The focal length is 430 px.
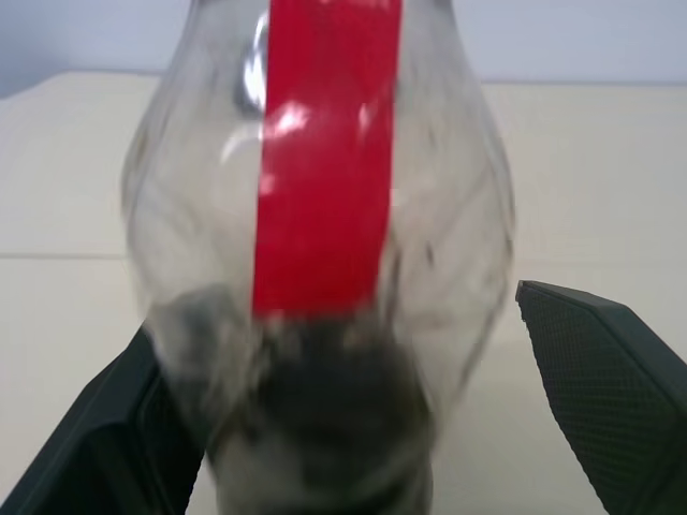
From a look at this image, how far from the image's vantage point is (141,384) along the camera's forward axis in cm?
6.3

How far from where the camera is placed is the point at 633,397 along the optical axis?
6.2 centimetres

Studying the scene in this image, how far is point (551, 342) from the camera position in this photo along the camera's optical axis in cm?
8.4

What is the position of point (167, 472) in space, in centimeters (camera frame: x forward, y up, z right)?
(6.6, -3.4, -2.8)

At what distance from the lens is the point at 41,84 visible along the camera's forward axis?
0.47 meters

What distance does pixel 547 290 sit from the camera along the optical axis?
0.09 m

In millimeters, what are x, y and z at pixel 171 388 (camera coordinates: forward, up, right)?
(68, -21, -28)

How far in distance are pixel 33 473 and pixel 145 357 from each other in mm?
20

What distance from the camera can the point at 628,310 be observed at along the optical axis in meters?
0.07

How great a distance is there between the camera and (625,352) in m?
0.07

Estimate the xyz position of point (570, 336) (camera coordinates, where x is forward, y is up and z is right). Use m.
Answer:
(0.078, -0.014, 0.042)

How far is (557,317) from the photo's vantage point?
0.08 metres

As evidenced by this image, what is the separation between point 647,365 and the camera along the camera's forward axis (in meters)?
0.06

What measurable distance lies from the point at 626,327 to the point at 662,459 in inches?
0.78
